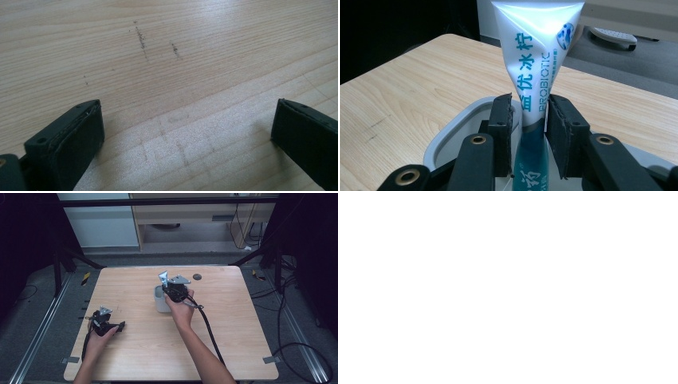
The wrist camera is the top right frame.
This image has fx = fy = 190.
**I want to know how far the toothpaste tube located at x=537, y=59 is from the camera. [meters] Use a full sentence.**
The toothpaste tube located at x=537, y=59 sits 0.080 meters from the camera.

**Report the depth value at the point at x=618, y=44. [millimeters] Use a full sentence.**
From where the picture was taken, the point at x=618, y=44 is about 1668 millimeters away.

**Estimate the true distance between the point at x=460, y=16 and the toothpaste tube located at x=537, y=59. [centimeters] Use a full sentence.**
A string stretched from the point at x=460, y=16 to the toothpaste tube located at x=537, y=59 would measure 146.0 centimeters.

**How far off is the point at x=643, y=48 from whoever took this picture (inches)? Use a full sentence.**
Seen from the camera, the point at x=643, y=48 lies at a depth of 62.8 inches.

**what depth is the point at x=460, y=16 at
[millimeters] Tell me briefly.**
The point at x=460, y=16 sits 1379 millimeters from the camera.

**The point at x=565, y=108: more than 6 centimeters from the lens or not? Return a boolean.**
true

